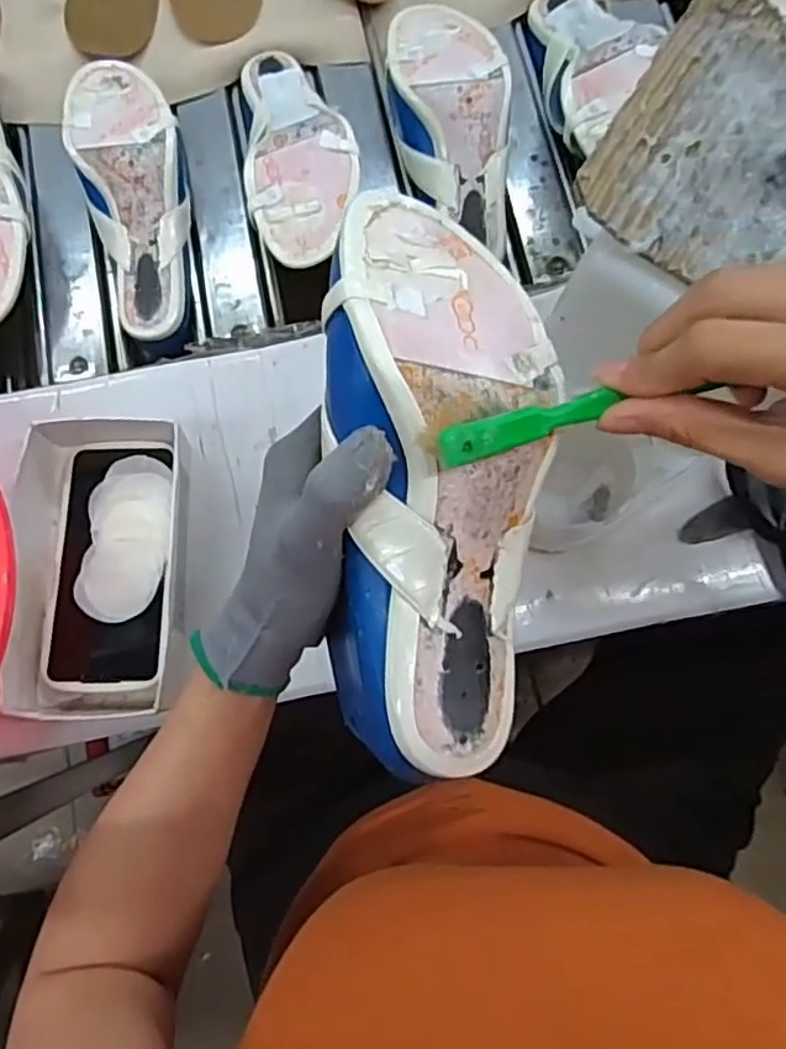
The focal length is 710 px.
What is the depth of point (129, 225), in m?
0.546
